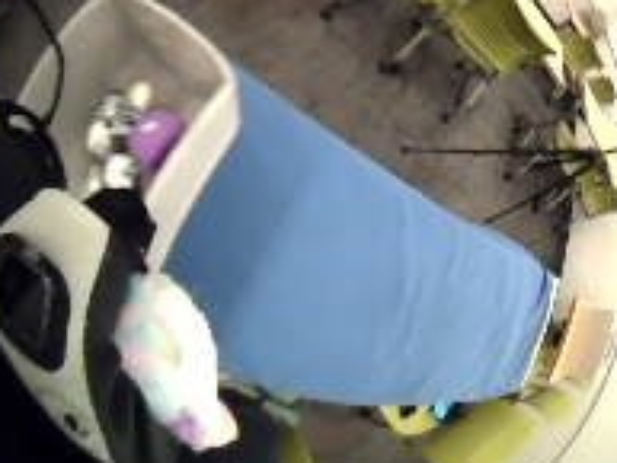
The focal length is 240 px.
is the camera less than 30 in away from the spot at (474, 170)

No.

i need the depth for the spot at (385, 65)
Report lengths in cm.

117.7 cm.

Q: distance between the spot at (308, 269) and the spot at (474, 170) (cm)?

154.5 cm.

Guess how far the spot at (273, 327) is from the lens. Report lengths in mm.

414 mm.

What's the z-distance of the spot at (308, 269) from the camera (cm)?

41.6 cm.

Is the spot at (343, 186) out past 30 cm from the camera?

Yes.

